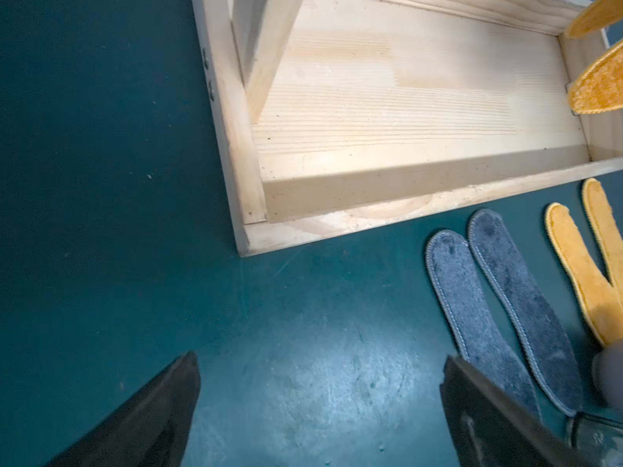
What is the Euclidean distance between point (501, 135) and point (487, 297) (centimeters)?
approx 18.9 centimeters

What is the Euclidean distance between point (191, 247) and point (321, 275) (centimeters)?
approx 10.0 centimeters

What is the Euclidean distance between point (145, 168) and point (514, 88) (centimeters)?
approx 44.3 centimeters

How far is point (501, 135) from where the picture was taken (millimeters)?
Its depth is about 316 millimeters.

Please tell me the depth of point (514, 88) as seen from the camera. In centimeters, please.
Close to 33.8 centimeters.

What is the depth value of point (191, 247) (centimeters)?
Around 18.7 centimeters.

